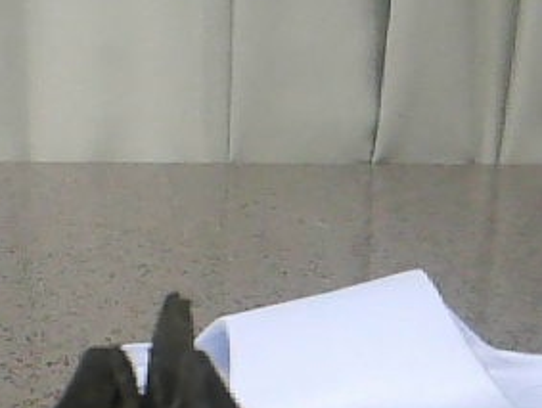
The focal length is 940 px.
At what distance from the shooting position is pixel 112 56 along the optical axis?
28.23 inches

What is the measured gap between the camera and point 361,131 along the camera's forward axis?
29.79 inches

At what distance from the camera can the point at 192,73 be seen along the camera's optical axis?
72.6 cm

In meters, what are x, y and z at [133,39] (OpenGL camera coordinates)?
(-0.106, 0.127, -0.714)

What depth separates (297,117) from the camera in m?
0.74

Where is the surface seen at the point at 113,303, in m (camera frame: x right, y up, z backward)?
(-0.078, -0.050, -0.464)

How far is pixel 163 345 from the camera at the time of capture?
121mm

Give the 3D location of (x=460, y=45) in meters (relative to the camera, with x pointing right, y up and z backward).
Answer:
(0.143, 0.121, -0.743)

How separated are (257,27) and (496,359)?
0.41 m

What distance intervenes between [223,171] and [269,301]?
274mm

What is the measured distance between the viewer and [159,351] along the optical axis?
0.12 m

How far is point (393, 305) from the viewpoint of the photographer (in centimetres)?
32.6

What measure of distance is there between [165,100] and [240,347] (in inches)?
17.07

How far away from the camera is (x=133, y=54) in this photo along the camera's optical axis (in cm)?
71.8

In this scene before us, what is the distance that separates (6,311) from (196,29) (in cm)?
33.4

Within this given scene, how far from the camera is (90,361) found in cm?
11.7
